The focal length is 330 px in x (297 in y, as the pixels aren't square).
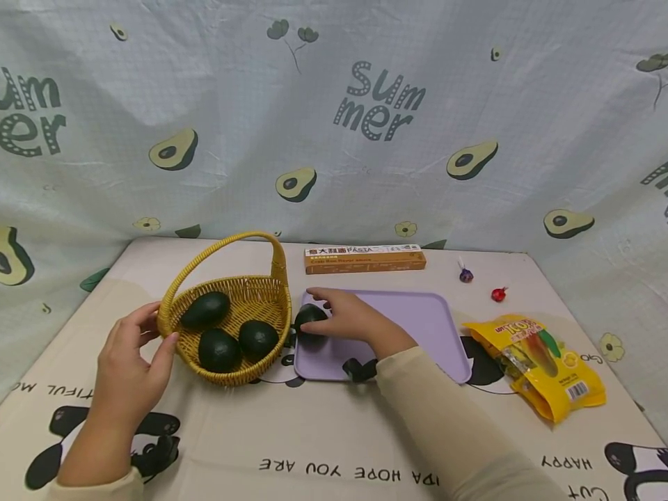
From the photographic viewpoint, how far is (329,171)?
0.703m

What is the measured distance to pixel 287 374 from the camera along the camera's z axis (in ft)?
1.811

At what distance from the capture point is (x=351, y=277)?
2.391 feet

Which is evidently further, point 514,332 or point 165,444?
point 514,332

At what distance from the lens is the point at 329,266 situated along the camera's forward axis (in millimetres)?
734

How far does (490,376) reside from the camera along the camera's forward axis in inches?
25.88

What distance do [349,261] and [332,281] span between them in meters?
0.064

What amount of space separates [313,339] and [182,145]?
466mm

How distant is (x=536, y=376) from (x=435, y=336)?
0.166 meters

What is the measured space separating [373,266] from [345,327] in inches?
11.22

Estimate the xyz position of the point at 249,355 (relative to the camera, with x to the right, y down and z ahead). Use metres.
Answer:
(-0.137, 0.188, 0.537)

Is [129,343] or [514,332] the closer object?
[129,343]

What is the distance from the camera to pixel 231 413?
496 mm

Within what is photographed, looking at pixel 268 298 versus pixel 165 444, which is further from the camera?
pixel 268 298

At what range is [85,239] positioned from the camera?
0.613 metres

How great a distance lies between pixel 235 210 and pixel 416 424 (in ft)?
1.958

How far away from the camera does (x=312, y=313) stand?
59.2 cm

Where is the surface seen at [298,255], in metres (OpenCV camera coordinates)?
(-0.089, 0.014, 0.823)

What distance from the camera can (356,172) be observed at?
700mm

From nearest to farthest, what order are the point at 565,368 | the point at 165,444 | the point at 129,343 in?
the point at 129,343 < the point at 165,444 < the point at 565,368

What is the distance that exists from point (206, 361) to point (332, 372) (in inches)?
8.02

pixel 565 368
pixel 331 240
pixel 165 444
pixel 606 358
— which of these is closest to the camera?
pixel 165 444

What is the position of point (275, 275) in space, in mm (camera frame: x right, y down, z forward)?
(-108, 51, 611)
